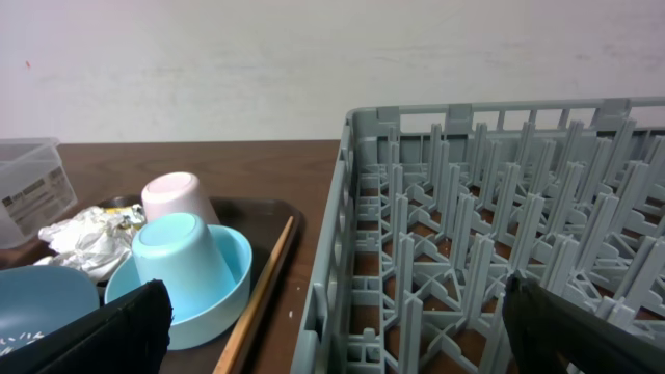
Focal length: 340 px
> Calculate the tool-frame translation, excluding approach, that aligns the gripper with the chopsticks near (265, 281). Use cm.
5.9 to the left; 13.4 down
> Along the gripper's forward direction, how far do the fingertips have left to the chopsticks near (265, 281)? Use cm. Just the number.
16.9
